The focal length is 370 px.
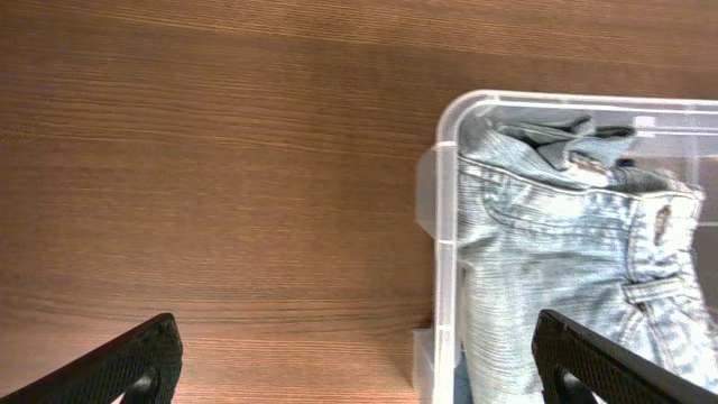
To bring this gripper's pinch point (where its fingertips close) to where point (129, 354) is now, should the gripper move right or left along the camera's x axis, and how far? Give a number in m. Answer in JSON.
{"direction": "left", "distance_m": 0.047}

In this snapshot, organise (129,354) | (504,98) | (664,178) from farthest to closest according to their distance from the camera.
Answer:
1. (664,178)
2. (504,98)
3. (129,354)

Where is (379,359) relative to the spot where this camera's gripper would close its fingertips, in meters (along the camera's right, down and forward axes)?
(0.021, 0.116, 0.252)

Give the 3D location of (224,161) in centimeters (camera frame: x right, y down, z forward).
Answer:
(-12.3, -3.8, 33.4)

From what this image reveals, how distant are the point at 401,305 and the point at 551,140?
19.8 cm

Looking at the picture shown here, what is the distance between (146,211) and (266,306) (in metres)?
0.140

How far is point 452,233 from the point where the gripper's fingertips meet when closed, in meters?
0.133

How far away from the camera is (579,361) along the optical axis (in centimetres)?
7.6

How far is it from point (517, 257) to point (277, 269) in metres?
0.207

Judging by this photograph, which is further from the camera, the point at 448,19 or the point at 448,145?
the point at 448,19

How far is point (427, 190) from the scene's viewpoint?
341 millimetres

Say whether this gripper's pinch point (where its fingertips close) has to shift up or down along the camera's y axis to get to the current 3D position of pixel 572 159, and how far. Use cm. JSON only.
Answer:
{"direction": "up", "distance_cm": 6.1}

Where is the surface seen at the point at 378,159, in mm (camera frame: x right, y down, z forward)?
(18, -41, 345)

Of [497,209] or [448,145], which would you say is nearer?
[448,145]

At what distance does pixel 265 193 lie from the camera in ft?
1.106

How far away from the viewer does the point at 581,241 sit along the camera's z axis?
0.263m

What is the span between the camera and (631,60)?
14.29 inches

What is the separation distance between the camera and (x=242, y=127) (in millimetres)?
335

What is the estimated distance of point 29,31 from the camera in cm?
32.0

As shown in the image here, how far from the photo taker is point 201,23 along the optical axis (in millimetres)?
331

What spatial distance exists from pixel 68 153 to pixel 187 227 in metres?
0.124

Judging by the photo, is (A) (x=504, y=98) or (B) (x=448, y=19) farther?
(B) (x=448, y=19)

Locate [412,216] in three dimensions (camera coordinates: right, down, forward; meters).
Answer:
(0.051, 0.013, 0.348)

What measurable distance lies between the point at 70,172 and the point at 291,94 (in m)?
0.210

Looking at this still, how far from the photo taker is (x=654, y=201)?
9.95 inches

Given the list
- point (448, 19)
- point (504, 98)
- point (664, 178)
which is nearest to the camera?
point (504, 98)

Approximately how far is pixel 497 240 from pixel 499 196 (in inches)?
1.09
